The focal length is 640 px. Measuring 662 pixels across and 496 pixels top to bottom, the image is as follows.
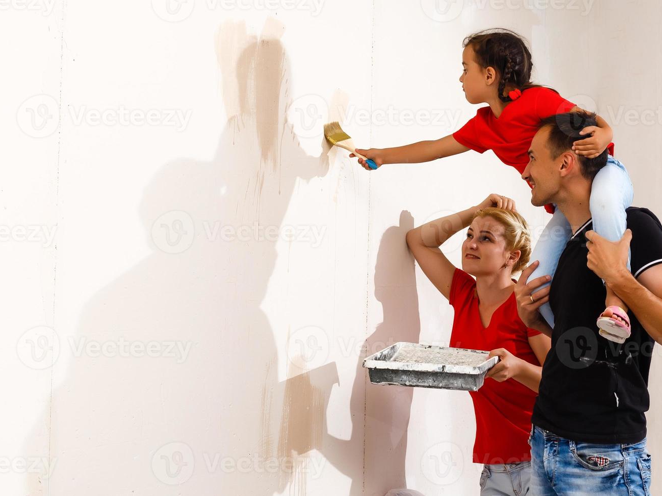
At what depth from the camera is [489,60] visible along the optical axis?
188 centimetres

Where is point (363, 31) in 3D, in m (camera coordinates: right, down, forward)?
(0.11, -0.72, 2.12)

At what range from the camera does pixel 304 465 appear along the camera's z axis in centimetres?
193

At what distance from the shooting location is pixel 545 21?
2680 mm

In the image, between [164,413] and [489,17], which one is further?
[489,17]

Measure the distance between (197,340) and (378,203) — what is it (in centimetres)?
79

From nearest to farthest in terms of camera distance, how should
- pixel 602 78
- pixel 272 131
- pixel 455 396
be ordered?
pixel 272 131, pixel 455 396, pixel 602 78

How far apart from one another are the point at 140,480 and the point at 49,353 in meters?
0.40

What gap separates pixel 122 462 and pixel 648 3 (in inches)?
105

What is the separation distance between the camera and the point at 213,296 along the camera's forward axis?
1.74 m

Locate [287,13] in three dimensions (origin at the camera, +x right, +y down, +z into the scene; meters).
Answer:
(-0.13, -0.70, 1.91)

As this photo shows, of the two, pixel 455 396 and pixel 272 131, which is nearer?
pixel 272 131

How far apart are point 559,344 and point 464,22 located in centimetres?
144

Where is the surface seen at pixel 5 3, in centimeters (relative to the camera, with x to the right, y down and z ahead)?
(-74, -55, 147)

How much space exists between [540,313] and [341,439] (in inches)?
31.8

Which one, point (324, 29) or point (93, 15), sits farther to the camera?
point (324, 29)

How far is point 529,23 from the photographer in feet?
8.62

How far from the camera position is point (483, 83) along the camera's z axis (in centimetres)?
189

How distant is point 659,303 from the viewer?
47.8 inches

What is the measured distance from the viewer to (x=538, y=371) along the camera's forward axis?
66.9 inches

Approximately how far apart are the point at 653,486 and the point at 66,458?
2.26 metres

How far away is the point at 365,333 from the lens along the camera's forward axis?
2115 mm

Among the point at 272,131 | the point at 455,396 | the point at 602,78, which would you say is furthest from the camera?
the point at 602,78
